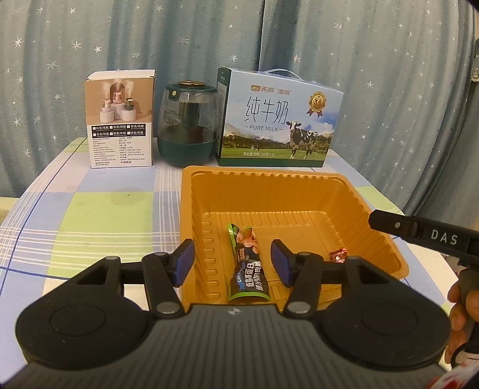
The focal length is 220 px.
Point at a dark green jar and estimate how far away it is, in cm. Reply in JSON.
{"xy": [188, 120], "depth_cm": 38.8}
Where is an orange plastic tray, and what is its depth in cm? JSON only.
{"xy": [316, 212], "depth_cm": 37.2}
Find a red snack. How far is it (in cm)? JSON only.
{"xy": [338, 255], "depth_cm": 27.6}
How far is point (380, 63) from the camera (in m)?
0.589
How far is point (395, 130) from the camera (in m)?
0.847
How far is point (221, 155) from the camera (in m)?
0.460
